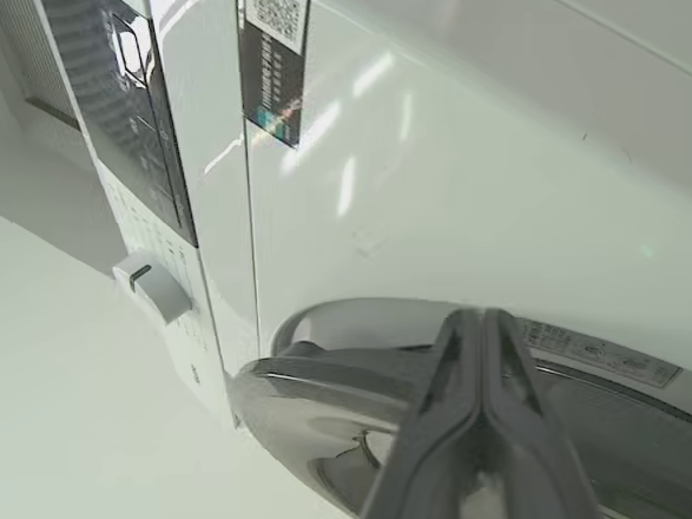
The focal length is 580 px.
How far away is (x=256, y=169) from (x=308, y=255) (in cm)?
4.9

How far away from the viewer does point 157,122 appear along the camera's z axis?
0.924ft

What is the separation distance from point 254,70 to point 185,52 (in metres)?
0.04

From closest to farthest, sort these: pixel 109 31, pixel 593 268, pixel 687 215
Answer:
pixel 687 215 < pixel 593 268 < pixel 109 31

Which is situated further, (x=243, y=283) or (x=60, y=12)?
(x=243, y=283)

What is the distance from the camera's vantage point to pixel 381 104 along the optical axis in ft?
0.59

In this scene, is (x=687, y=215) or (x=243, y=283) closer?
(x=687, y=215)

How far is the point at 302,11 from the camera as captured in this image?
17.4cm

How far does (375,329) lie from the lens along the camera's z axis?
0.29 meters

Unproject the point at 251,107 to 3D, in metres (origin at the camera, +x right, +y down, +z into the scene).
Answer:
(-0.035, -0.057, 0.226)

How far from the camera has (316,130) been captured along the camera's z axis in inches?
8.28

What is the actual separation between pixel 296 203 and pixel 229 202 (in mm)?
51

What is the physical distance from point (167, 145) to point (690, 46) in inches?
9.04

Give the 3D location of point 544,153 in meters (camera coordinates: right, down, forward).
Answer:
(0.055, -0.029, 0.155)

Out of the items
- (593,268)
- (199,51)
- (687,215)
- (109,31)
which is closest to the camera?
(687,215)

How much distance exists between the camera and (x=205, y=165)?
282 millimetres

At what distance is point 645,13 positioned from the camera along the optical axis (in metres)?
0.17

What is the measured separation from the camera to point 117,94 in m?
0.29

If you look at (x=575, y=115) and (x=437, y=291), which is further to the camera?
(x=437, y=291)

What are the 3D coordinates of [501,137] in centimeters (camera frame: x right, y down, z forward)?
(4.4, -3.5, 15.9)

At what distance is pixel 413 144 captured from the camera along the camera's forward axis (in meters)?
0.18

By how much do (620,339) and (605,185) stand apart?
68 millimetres
